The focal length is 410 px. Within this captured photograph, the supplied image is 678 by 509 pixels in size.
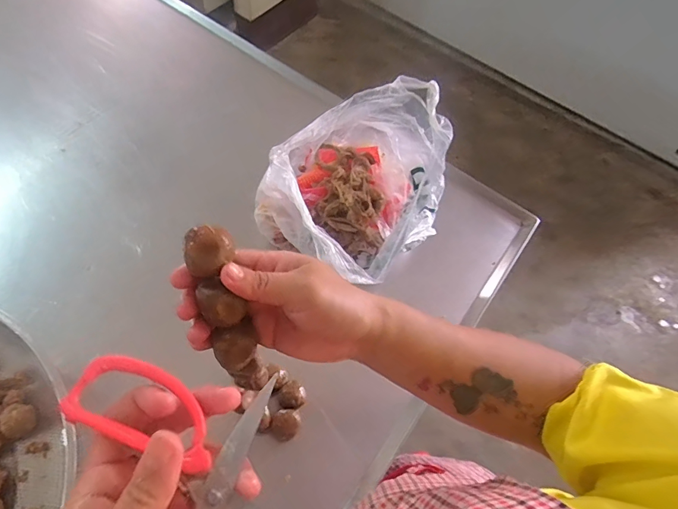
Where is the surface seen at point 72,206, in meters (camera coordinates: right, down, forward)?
(-0.400, -0.073, 0.587)

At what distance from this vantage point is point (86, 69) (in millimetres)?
715

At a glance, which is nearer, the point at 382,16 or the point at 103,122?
the point at 103,122

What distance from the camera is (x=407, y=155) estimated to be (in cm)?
52.3

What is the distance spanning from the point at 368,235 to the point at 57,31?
0.728 metres

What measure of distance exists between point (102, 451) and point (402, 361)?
204 millimetres

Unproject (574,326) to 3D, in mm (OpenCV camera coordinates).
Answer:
(829, 254, 1522)

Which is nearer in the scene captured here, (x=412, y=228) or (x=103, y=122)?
(x=412, y=228)

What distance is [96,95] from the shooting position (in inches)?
27.28

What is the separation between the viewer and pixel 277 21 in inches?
80.43

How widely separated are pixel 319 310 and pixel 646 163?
2104 mm

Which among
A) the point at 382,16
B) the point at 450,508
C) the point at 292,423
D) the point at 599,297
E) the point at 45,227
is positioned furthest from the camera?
the point at 382,16

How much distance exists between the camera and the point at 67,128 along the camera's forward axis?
650mm

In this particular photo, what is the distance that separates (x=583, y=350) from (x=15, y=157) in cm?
169.4

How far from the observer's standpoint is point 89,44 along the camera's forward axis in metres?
0.742

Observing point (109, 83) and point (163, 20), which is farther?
point (163, 20)

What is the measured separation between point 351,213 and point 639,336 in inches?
58.19

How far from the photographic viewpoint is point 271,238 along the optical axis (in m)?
0.571

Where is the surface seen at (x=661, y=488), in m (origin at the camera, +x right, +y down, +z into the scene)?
(0.175, 0.128, 0.238)

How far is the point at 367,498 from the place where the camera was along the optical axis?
1.365 ft

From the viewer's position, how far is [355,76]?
199.3 centimetres

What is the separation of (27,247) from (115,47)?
43.7cm

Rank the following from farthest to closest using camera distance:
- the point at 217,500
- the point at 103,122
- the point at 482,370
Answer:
the point at 103,122 → the point at 482,370 → the point at 217,500
